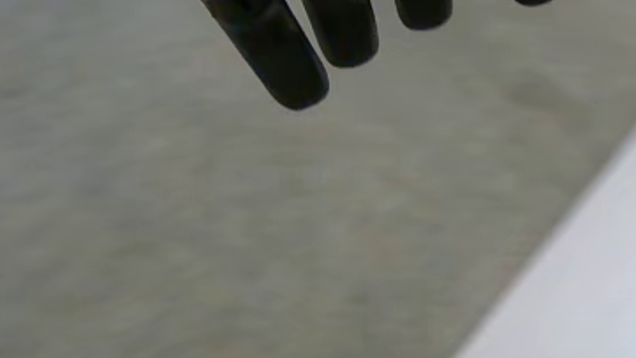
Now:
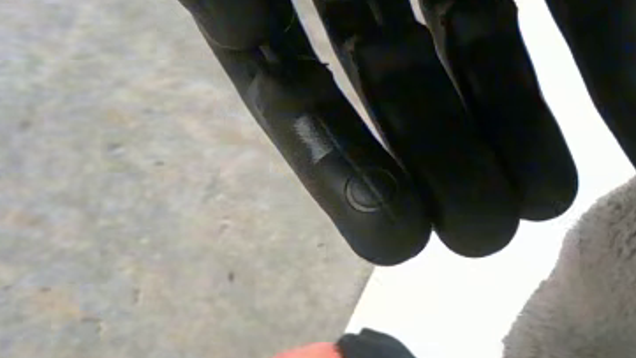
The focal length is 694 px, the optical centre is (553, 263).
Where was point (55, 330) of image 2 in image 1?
[204, 312]
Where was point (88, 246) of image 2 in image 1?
[251, 244]
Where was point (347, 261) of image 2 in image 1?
[462, 306]
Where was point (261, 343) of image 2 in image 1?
out of view
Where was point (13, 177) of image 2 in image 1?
[208, 172]
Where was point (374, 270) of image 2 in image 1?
[484, 321]
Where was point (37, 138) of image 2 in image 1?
[236, 143]
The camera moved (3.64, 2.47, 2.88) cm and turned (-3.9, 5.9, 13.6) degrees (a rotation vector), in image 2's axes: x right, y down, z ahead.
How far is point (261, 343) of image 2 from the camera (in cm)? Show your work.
In image 1: out of view, so can't triangulate
Estimated depth: about 55.4 cm
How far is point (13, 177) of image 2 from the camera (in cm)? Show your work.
In image 1: (208, 172)
Lens distortion: too large to triangulate
Estimated depth: about 46.3 cm
